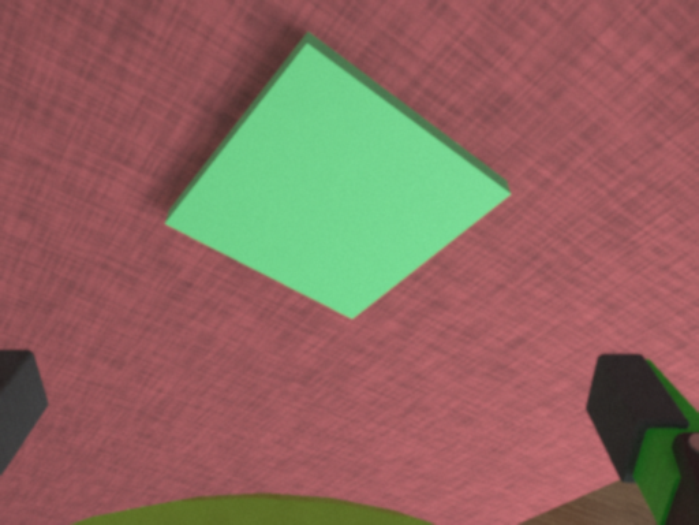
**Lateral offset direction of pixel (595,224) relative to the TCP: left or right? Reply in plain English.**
With respect to the fingers, pixel (595,224) is located on the right.

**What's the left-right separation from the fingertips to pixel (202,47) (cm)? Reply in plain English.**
The side-to-side move that centers the gripper on pixel (202,47) is 3.8 cm left.

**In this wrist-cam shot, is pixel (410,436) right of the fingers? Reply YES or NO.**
YES

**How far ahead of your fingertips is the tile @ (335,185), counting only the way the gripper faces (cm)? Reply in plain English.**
The tile @ (335,185) lies ahead of the gripper tips, along the gripper axis, by 10.4 cm.

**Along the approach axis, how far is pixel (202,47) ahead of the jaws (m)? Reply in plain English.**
The approach-axis offset between the TCP and pixel (202,47) is 0.097 m.

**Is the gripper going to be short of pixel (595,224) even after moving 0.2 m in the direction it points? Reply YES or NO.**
NO

